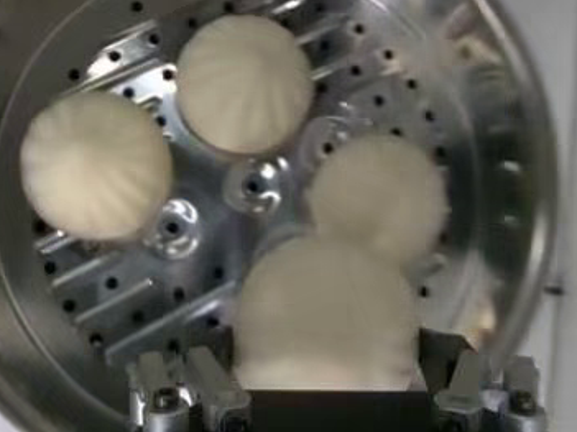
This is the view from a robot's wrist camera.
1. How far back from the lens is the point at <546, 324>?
48.6 centimetres
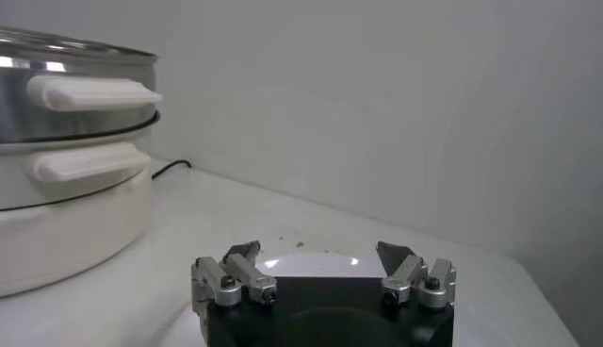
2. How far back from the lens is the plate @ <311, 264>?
37.4 centimetres
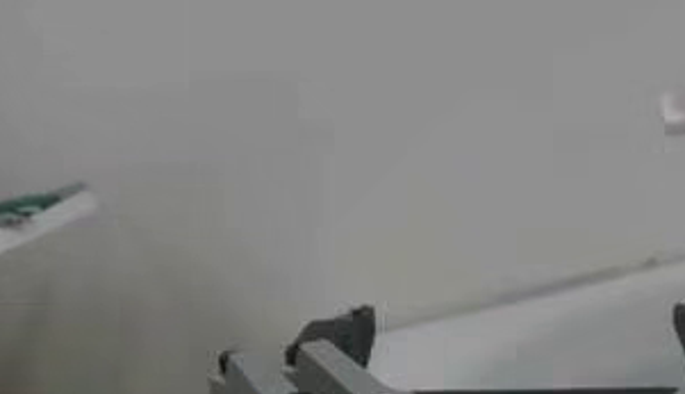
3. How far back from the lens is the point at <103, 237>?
80.3 centimetres
